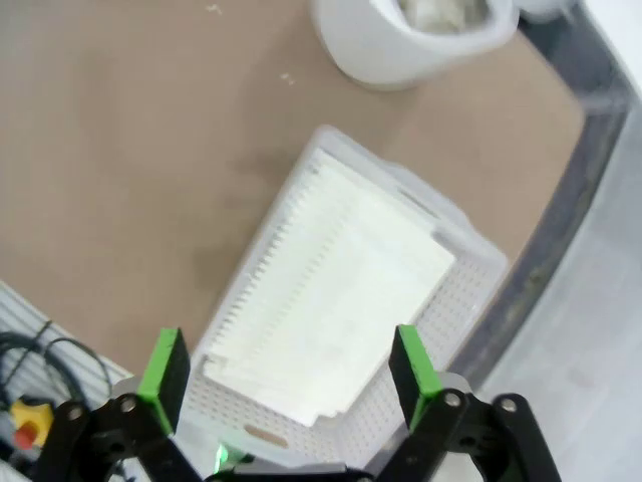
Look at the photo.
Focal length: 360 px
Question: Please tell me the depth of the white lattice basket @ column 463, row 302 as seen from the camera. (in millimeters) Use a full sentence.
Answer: Along the camera's viewing axis, the white lattice basket @ column 463, row 302 is 341 mm out.

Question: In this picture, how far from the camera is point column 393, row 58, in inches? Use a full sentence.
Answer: The distance from the camera to point column 393, row 58 is 9.8 in.

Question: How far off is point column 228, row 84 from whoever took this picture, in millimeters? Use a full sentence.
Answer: From the viewpoint of this photo, point column 228, row 84 is 311 mm away.

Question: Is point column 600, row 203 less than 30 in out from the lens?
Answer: no

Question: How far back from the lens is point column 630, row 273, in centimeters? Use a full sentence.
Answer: Point column 630, row 273 appears at a camera distance of 106.4 cm.

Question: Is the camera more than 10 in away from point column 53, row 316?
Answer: yes

